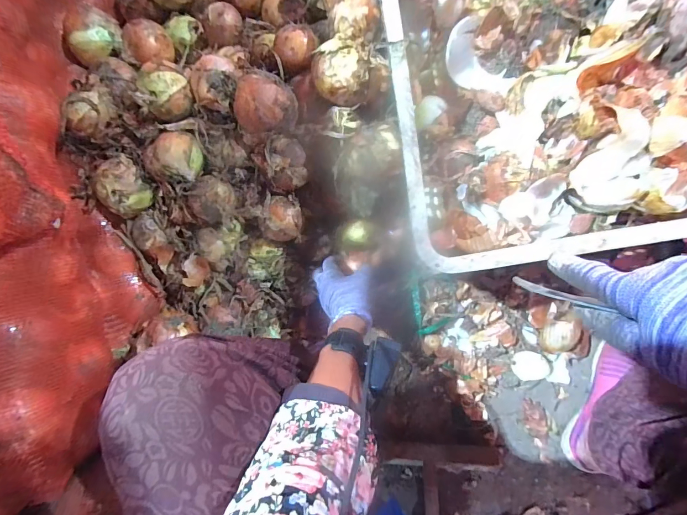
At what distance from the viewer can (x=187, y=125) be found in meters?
0.517

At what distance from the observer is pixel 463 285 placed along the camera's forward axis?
2.021 feet

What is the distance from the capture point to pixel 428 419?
24.97 inches

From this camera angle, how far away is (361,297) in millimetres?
506

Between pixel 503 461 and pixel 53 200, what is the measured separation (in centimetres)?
76.7

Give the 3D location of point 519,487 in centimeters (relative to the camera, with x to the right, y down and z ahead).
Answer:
(29.3, 38.2, 59.2)

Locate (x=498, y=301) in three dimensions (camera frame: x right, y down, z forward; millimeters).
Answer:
(265, 75, 609)

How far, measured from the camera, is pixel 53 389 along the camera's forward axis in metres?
0.448

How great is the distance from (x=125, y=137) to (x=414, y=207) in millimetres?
462

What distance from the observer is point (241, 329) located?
57.6 cm

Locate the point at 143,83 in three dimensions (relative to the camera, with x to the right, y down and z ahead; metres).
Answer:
(-0.269, -0.235, 0.479)

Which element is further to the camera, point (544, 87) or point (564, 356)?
point (564, 356)

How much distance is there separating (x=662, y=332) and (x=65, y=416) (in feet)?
2.038

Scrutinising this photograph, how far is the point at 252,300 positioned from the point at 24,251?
11.61 inches

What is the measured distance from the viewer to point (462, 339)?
0.616 meters

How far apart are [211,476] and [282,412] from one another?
7.6 cm

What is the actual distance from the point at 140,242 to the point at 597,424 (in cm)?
74.0

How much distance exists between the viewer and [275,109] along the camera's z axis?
47.6 centimetres

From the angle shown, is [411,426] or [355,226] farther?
[411,426]

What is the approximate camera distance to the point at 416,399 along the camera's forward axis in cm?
63.7

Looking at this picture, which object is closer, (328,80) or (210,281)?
(328,80)
